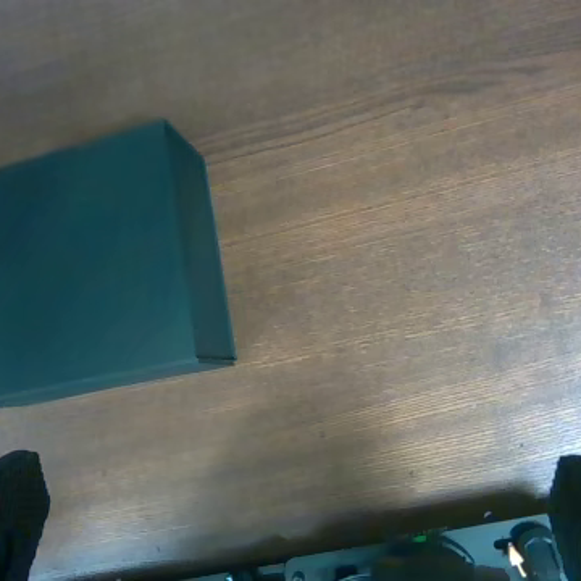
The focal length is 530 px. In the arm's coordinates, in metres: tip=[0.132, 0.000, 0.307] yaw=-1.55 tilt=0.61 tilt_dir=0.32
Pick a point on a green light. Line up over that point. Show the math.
Green light: at (420, 538)
Going straight down, the gripper lands at: (383, 394)
Offset right in the picture ≈ 0.025 m
Offset up in the picture ≈ -0.097 m
Picture right, in the arm's axes = (cos(yaw), sin(yaw)) = (cos(-1.55), sin(-1.55)) = (0.021, -1.000)
Picture up, in the arm's axes = (-sin(yaw), cos(yaw)) = (1.000, 0.021)
Move = offset right · picture right + offset up · picture up = 0.025 · (0.021, -1.000) + (-0.097) · (1.000, 0.021) = (-0.096, -0.027) m
New position = tip + move = (0.132, 0.000) + (-0.096, -0.027) = (0.036, -0.027) m
Length of the move = √((-0.096)² + (-0.027)²) = 0.100 m
Lined up before moving (within 0.02 m)? 0.100 ≥ 0.02, so no
